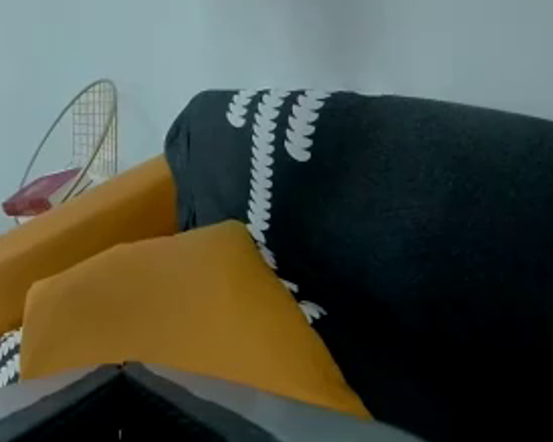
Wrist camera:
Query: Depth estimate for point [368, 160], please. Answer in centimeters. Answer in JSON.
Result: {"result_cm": 40.2}
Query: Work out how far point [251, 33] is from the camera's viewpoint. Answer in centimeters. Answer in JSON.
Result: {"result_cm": 47.5}
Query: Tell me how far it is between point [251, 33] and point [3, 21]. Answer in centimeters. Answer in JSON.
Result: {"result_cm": 99.1}
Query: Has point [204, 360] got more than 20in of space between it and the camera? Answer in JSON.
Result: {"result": false}
